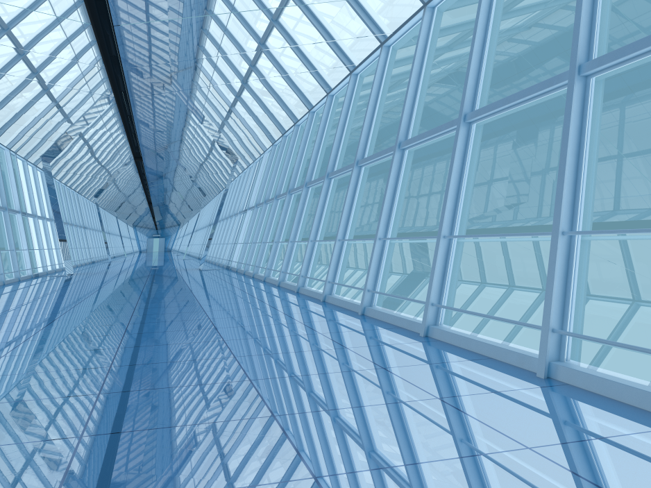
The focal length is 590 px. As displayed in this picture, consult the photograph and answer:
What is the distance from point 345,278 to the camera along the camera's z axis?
25.8 m

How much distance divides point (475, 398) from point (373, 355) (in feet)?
5.10

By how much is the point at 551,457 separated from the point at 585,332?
43.3 meters

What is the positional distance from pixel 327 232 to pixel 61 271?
1010 centimetres

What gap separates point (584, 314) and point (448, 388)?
138 feet

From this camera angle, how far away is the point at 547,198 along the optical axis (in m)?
41.6

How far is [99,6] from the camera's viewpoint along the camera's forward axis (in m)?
6.52

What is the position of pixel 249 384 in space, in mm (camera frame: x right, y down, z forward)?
(-523, 915, 4571)

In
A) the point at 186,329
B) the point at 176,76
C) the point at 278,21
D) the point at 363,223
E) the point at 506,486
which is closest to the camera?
the point at 506,486

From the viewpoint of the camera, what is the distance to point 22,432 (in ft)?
12.0

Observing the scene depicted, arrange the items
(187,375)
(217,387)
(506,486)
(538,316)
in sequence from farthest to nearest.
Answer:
(538,316) → (187,375) → (217,387) → (506,486)

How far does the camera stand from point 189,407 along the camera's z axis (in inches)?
158

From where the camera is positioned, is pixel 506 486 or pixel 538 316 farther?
pixel 538 316

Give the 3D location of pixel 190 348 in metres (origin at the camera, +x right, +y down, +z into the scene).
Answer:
(-1.28, 0.92, 6.18)

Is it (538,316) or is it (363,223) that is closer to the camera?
(363,223)

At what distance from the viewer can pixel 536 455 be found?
3.02 meters

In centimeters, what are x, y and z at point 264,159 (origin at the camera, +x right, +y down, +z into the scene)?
(-251, -333, 2413)

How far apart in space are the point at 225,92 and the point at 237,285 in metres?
4.81

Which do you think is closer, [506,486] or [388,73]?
[506,486]

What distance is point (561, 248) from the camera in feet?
15.0

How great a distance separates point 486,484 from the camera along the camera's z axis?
2725 mm

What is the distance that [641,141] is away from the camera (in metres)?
46.4

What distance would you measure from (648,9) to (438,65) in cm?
2392
